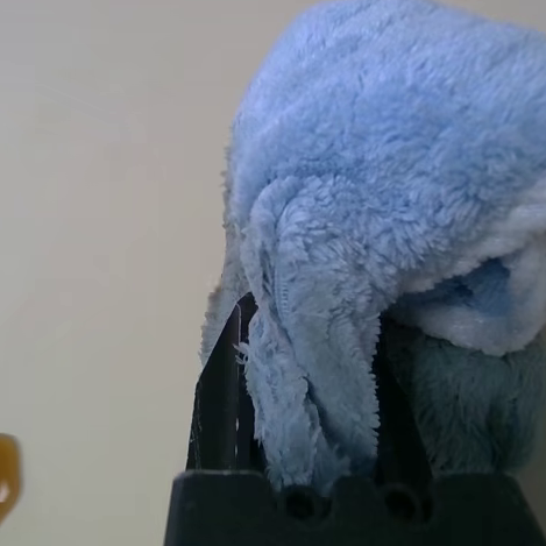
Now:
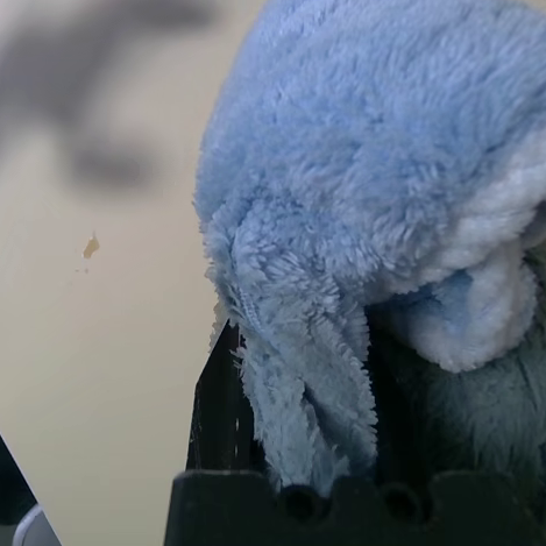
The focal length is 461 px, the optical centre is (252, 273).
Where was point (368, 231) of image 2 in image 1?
moved
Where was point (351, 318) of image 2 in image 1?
moved
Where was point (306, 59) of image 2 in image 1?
moved
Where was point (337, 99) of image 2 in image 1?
moved
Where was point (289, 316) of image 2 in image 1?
moved
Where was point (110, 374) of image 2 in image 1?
out of view
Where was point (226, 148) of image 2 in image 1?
moved
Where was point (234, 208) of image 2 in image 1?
moved
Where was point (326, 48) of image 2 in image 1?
moved
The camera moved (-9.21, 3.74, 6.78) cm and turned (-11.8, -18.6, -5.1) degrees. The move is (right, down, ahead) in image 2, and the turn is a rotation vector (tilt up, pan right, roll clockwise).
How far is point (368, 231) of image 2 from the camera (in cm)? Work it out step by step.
Match in image 1: it moved, so can't triangulate
Estimated depth: about 6.3 cm
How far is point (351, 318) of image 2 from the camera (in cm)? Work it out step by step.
Match in image 1: it moved, so can't triangulate
Estimated depth: about 6.8 cm
